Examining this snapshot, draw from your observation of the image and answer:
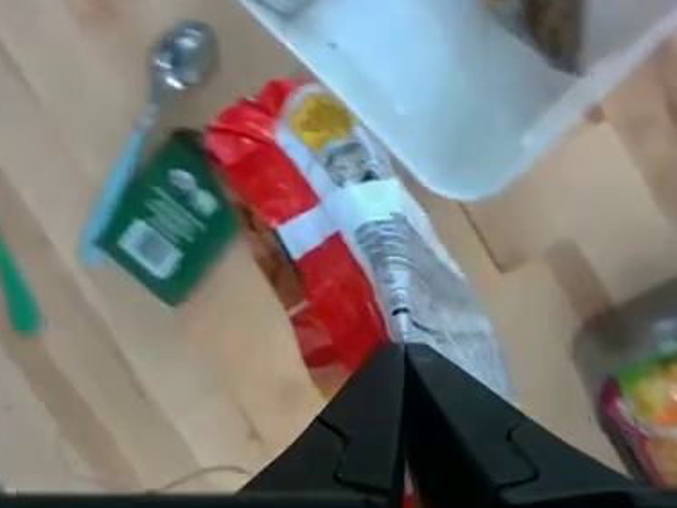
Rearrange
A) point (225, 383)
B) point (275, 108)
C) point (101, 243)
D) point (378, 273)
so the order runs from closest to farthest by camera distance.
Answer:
point (378, 273) → point (275, 108) → point (101, 243) → point (225, 383)

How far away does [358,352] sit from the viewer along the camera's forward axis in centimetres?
11.6

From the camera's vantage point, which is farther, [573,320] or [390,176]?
[573,320]

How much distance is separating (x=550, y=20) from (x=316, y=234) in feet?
0.468

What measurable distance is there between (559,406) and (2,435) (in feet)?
1.181

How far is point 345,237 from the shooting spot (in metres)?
0.116

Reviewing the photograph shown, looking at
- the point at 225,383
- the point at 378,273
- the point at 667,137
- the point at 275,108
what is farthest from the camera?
the point at 225,383

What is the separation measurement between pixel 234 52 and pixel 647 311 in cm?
26.1

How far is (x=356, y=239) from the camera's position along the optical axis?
0.115 metres

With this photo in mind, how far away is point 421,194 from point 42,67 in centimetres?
23.1

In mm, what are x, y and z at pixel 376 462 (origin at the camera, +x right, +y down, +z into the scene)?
(4, 23, 64)

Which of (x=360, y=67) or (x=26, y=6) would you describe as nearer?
(x=360, y=67)

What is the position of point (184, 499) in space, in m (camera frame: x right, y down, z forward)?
(-0.010, 0.015, 0.036)

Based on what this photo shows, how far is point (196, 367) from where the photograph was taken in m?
0.360

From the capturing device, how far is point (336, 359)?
0.120 m

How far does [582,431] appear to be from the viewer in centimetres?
32.5

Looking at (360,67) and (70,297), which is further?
(70,297)

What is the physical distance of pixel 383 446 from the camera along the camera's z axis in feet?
0.222

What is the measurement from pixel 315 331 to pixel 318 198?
0.028 m

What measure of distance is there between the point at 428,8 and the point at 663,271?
0.611 ft

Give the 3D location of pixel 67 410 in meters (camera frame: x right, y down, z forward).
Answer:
(-0.176, 0.102, 0.381)

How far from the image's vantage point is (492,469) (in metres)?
0.063

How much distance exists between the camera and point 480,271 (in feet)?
1.055
